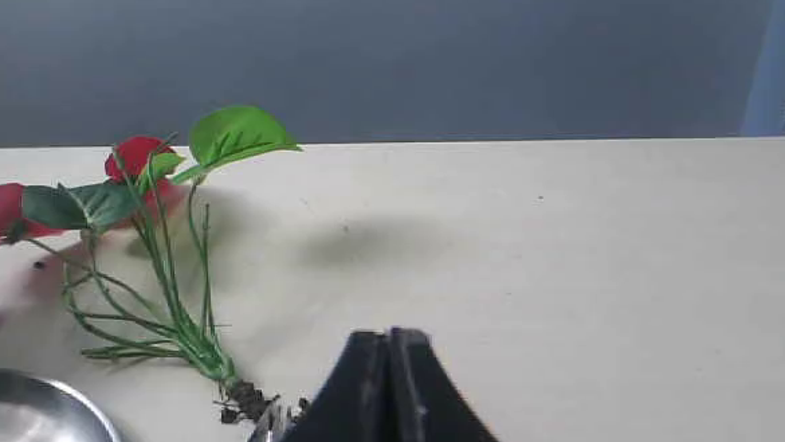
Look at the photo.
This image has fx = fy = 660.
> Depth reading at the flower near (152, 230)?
0.488 m
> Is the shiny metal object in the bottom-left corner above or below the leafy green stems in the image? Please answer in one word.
Below
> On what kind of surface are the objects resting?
The objects are resting on a flat, pale, off-white surface.
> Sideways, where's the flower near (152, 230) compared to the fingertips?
Left 0.171 m
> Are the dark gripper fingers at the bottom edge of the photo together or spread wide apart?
Close together
